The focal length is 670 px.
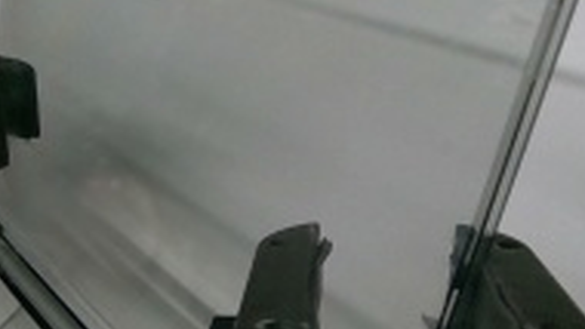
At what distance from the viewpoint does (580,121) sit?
0.204 metres

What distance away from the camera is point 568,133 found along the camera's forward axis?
0.203 m

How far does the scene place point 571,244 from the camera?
178mm

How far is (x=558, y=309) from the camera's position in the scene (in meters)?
0.073

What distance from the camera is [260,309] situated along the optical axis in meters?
0.073

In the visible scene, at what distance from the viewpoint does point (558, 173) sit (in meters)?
0.195

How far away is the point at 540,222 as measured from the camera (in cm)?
18.6

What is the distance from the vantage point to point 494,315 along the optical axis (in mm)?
78
